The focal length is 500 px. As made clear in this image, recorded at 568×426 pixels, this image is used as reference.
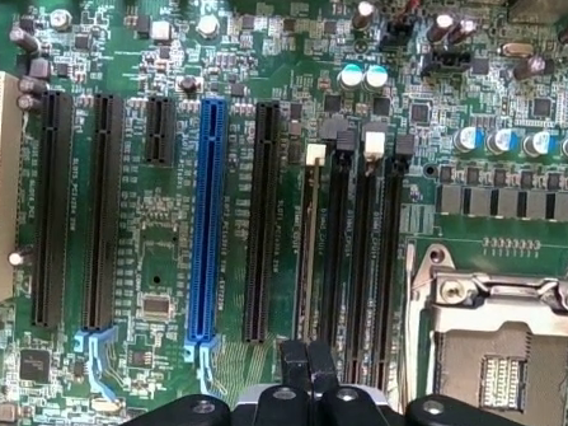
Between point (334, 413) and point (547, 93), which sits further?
point (547, 93)

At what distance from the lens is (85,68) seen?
0.192 m

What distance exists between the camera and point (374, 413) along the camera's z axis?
10.5 cm

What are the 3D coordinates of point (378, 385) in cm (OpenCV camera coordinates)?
(3.5, 6.5, 18.8)

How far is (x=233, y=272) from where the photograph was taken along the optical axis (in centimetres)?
19.3

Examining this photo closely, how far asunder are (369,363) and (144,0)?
0.164m

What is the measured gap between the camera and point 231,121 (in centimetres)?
19.2

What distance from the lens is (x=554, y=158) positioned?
0.628 feet

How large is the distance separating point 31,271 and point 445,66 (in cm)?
17.5

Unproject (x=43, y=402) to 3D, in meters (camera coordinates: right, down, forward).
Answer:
(-0.095, 0.075, 0.193)

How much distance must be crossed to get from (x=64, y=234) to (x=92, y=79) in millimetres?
61

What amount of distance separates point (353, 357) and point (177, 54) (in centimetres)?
13.4

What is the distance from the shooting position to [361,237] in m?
0.187

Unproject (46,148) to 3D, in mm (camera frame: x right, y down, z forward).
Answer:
(-89, -24, 183)

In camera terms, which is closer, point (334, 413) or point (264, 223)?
point (334, 413)

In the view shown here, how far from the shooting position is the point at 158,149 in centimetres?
18.4

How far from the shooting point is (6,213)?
184mm

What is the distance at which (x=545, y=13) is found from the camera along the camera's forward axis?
18.1 cm

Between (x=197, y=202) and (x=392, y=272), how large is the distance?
76mm

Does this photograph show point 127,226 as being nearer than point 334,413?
No

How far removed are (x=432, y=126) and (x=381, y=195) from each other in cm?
3.2
